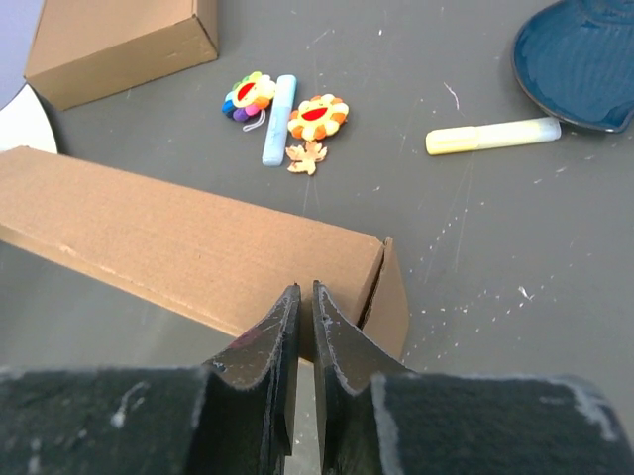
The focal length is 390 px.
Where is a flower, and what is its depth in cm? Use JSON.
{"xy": [252, 94], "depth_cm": 45.4}
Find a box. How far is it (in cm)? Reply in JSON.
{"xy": [95, 49], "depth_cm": 50.1}
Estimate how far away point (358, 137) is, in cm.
41.7
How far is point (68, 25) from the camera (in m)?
0.54
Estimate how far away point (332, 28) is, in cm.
49.6
